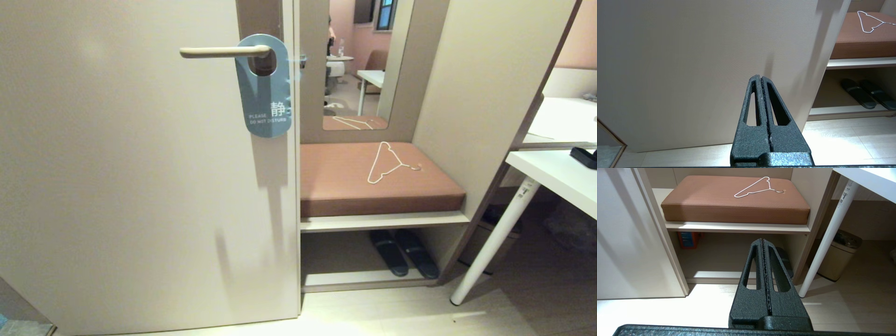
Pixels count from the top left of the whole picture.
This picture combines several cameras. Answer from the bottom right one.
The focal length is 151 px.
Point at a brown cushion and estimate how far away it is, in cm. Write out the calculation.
Position in the image: (701, 203)
Endpoints: (666, 197), (805, 201)
Size in pixels = √((805 − 666)² + (201 − 197)²) = 139 px
Actual size ≈ 68.3 cm
Depth = focal length × actual size ÷ size in pixels = 151 × 68.3 ÷ 139 = 74.2 cm
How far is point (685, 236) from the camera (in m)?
1.05
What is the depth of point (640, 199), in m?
0.52
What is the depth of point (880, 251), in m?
1.29
